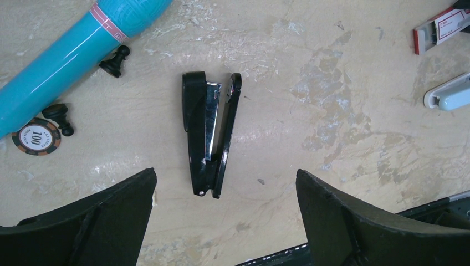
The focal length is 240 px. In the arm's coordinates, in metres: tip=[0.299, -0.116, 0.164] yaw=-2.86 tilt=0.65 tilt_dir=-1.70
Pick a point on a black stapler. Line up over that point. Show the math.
Black stapler: pixel (208, 133)
Where the gripper would land: (196, 128)
Gap right in the picture ≈ 0.014 m
Gap up in the picture ≈ -0.007 m
Picture right, in the arm's axes = (cos(yaw), sin(yaw)) = (cos(-2.86), sin(-2.86)) = (-0.961, -0.278)
Picture up, in the arm's axes = (-sin(yaw), cos(yaw)) = (0.278, -0.961)
Move = gap right · picture right + gap up · picture up = 0.014 · (-0.961, -0.278) + (-0.007) · (0.278, -0.961) = (-0.015, 0.003) m
Target = tip + move = (0.299, -0.116) + (-0.015, 0.003) = (0.284, -0.113) m
Length of the move = √((-0.015)² + 0.003²) = 0.015 m
Lined up already (within 0.02 m)? 0.015 < 0.02, so yes
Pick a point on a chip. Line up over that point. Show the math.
Chip: pixel (35, 138)
Where the gripper would land: (196, 128)
Gap right in the picture ≈ -0.161 m
Gap up in the picture ≈ -0.006 m
Picture right, in the arm's axes = (cos(yaw), sin(yaw)) = (cos(-2.86), sin(-2.86)) = (-0.961, -0.278)
Picture up, in the arm's axes = (-sin(yaw), cos(yaw)) = (0.278, -0.961)
Move = gap right · picture right + gap up · picture up = -0.161 · (-0.961, -0.278) + (-0.006) · (0.278, -0.961) = (0.153, 0.051) m
Target = tip + move = (0.299, -0.116) + (0.153, 0.051) = (0.452, -0.065) m
Length of the move = √(0.153² + 0.051²) = 0.161 m
Lined up already (within 0.02 m)? 0.161 ≥ 0.02, so no
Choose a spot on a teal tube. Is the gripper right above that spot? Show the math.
Teal tube: pixel (72, 56)
Where the gripper would land: (196, 128)
Gap right in the picture ≈ -0.108 m
Gap up in the picture ≈ 0.074 m
Picture right, in the arm's axes = (cos(yaw), sin(yaw)) = (cos(-2.86), sin(-2.86)) = (-0.961, -0.278)
Picture up, in the arm's axes = (-sin(yaw), cos(yaw)) = (0.278, -0.961)
Move = gap right · picture right + gap up · picture up = -0.108 · (-0.961, -0.278) + 0.074 · (0.278, -0.961) = (0.124, -0.041) m
Target = tip + move = (0.299, -0.116) + (0.124, -0.041) = (0.423, -0.157) m
Length of the move = √(0.124² + (-0.041)²) = 0.131 m
Lined up (within 0.02 m)? 0.131 ≥ 0.02, so no
